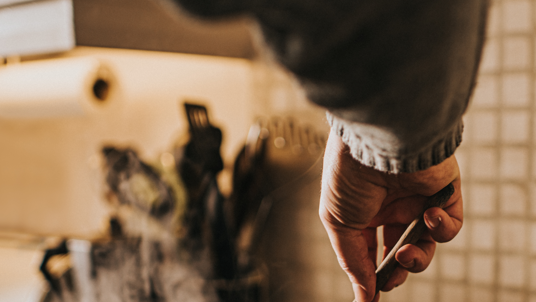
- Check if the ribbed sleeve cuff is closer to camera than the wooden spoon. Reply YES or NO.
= YES
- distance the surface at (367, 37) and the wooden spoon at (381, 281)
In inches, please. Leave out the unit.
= 10.6
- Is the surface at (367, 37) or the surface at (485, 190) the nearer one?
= surface at (367, 37)
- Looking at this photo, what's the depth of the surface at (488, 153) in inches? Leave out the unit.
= 46.2
